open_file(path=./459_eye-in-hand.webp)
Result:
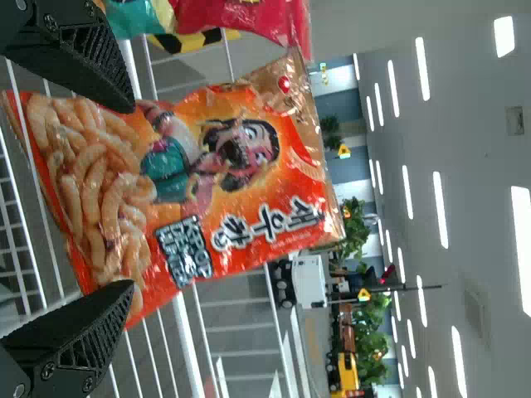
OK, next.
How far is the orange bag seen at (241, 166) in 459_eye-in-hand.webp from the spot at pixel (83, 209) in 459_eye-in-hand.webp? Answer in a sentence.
The distance of the orange bag seen at (241, 166) in 459_eye-in-hand.webp from the spot at pixel (83, 209) in 459_eye-in-hand.webp is about 103 mm.
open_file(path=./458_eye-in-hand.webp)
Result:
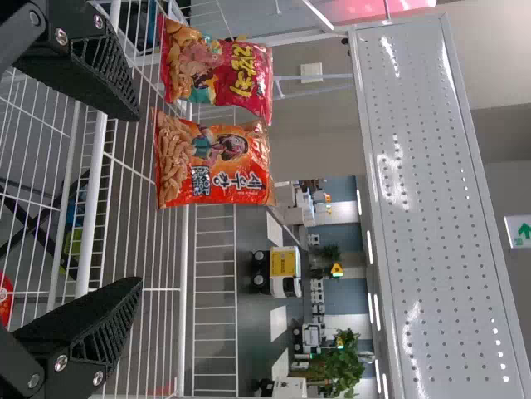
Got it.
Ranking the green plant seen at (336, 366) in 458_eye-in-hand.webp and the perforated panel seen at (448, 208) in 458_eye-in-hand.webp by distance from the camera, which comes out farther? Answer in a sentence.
Of the green plant seen at (336, 366) in 458_eye-in-hand.webp and the perforated panel seen at (448, 208) in 458_eye-in-hand.webp, the more distant from the viewpoint is the green plant.
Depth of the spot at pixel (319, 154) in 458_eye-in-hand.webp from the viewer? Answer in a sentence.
Measured from the camera, the spot at pixel (319, 154) in 458_eye-in-hand.webp is 1986 mm away.
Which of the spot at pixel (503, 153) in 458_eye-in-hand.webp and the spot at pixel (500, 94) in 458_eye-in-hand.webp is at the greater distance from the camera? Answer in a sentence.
Looking at the spot at pixel (503, 153) in 458_eye-in-hand.webp and the spot at pixel (500, 94) in 458_eye-in-hand.webp, the one further back is the spot at pixel (503, 153) in 458_eye-in-hand.webp.
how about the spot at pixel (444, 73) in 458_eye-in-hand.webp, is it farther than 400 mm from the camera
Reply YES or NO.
YES.
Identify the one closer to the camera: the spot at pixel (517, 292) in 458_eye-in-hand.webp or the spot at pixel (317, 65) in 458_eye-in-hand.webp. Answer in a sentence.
Comparing the spot at pixel (517, 292) in 458_eye-in-hand.webp with the spot at pixel (317, 65) in 458_eye-in-hand.webp, the nearer to the camera is the spot at pixel (317, 65) in 458_eye-in-hand.webp.
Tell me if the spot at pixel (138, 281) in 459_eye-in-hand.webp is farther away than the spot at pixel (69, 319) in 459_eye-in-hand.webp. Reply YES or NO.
YES.
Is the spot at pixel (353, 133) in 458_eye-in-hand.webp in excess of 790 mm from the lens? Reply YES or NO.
YES.
